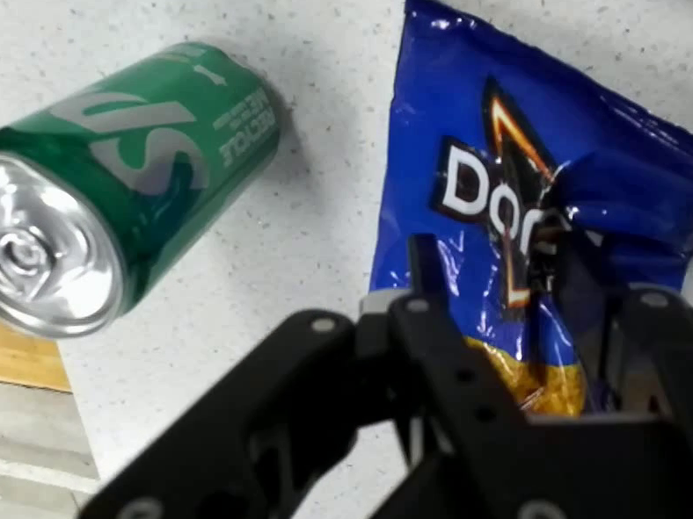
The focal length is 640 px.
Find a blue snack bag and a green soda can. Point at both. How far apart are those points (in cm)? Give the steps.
Blue snack bag: at (558, 161), depth: about 16.7 cm
Green soda can: at (77, 200), depth: about 14.6 cm
Offset in the image plane: about 11.6 cm
Depth offset = 16.7 - 14.6 = 2.1 cm
Straight-line distance = sqrt(offset in the image plane^2 + depth offset^2) = sqrt(11.6^2 + 2.1^2) = 11.8 cm
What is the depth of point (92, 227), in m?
0.150
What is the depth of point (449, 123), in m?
0.193
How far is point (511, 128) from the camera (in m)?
0.176
